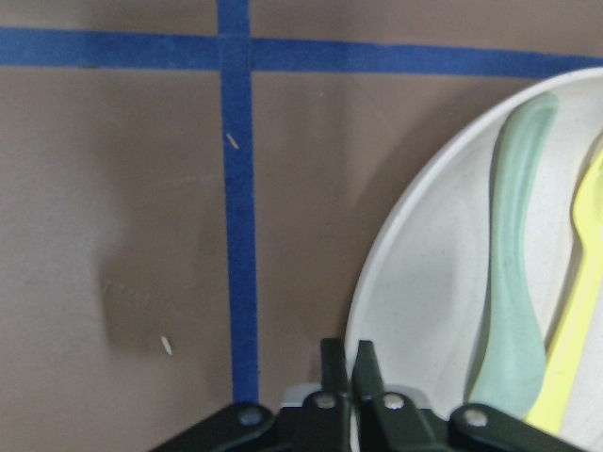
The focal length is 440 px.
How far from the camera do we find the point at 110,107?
0.446 feet

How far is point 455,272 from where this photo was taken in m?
0.181

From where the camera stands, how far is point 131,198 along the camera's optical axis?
14.4cm

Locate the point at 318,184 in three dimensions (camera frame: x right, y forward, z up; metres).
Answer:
(0.004, 0.164, 0.016)

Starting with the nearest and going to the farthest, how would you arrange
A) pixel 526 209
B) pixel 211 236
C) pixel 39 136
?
pixel 39 136, pixel 211 236, pixel 526 209

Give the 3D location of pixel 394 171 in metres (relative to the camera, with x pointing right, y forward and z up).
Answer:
(0.033, 0.173, 0.021)

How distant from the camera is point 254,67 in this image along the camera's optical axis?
0.147 metres

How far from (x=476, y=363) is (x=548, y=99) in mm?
114

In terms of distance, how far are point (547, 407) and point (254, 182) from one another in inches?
6.95

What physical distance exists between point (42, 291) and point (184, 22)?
0.097 meters

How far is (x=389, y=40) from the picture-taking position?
15.9 centimetres

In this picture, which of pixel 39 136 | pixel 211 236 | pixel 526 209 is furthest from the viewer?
pixel 526 209

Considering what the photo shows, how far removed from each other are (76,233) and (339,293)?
0.320 ft

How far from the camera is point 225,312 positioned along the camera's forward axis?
0.539ft

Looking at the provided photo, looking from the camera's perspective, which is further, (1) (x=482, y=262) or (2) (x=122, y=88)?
(1) (x=482, y=262)

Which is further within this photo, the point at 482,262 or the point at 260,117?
the point at 482,262

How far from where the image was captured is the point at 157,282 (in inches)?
6.05

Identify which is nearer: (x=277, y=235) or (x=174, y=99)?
(x=174, y=99)

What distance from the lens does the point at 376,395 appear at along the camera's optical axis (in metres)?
0.112

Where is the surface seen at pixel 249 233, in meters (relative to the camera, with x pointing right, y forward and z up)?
(-0.022, 0.160, -0.003)

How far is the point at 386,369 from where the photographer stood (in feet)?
0.597

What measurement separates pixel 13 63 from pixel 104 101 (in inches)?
0.99

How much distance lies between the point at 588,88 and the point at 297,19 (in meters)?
0.118
